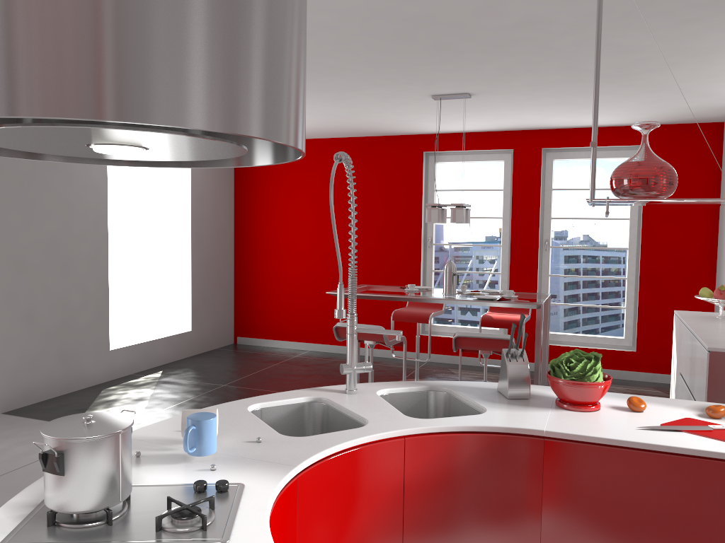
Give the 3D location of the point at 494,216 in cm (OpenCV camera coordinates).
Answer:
(147, -61, 701)

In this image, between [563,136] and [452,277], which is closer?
[452,277]

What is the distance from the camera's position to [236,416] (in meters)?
2.12

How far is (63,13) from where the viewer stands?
2.49 ft

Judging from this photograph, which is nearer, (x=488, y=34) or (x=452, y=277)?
(x=488, y=34)

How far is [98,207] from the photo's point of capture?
233 inches

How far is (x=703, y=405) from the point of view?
2350 mm

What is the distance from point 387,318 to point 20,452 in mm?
4172

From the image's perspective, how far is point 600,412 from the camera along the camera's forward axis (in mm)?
2236

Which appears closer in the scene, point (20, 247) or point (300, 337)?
point (20, 247)

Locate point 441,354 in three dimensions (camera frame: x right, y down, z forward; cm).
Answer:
(90, 95, 719)

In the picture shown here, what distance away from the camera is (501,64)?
161 inches

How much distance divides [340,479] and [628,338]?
549cm

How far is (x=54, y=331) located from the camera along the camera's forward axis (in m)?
5.48

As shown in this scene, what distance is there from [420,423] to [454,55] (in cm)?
260

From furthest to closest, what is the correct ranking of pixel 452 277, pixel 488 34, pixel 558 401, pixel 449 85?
pixel 452 277 > pixel 449 85 > pixel 488 34 > pixel 558 401

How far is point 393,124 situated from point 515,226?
1.72 meters

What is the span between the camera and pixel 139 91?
0.79 m

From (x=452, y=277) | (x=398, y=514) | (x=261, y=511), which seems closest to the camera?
(x=261, y=511)

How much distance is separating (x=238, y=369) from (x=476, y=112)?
3579mm

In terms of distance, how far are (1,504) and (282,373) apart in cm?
334

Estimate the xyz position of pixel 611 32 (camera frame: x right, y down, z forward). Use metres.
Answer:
(1.35, -1.29, 3.40)

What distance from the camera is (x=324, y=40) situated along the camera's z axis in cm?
362
